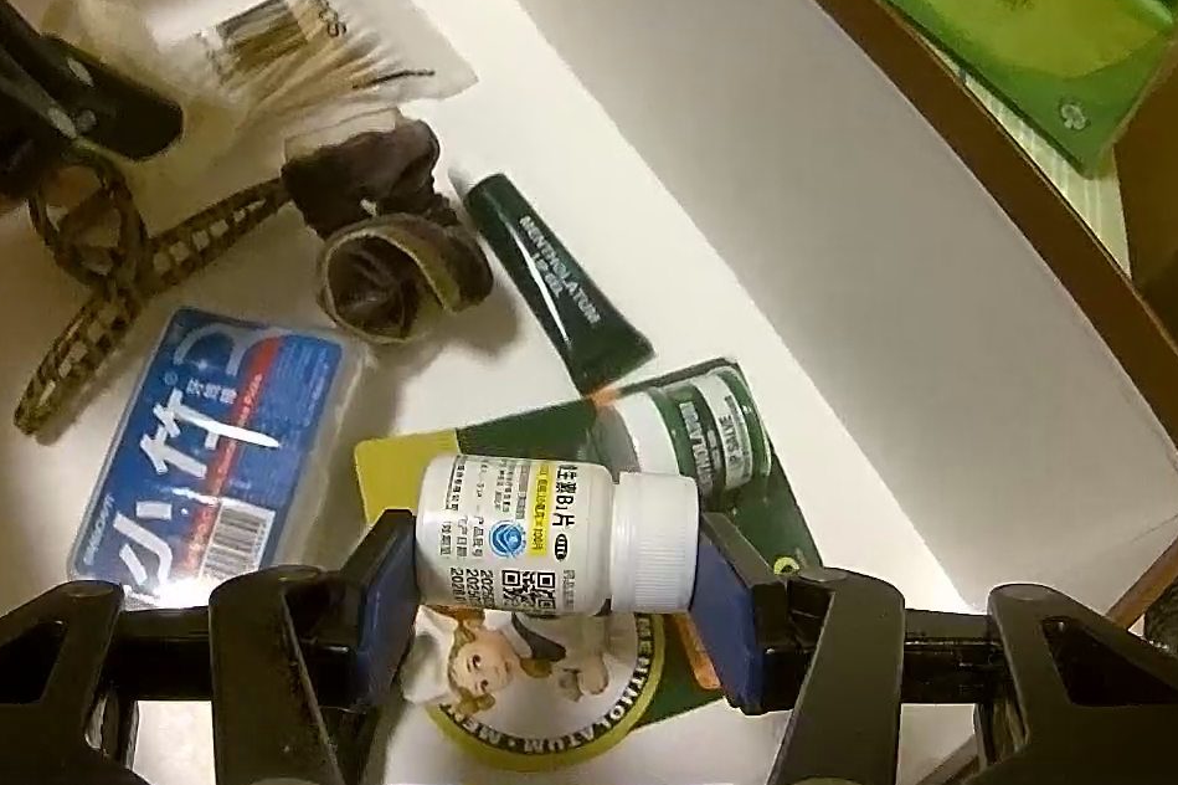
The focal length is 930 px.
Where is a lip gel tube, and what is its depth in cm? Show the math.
Pixel: (557, 286)
Edge pixels: (490, 175), (620, 378)
Span in the image = √((620 − 490)² + (378 − 175)²) = 241 px
Real span ≈ 7.2 cm
Distance from the camera = focal length × real span / span in the image = 930 × 7.2 / 241 = 27.8 cm
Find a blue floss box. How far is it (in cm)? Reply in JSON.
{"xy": [222, 447], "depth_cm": 21.3}
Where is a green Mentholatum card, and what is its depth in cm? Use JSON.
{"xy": [533, 745], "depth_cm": 21.0}
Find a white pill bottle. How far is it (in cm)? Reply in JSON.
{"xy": [557, 534], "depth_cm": 13.5}
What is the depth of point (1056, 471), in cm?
17.7
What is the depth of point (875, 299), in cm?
21.9
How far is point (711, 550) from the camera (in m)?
0.13
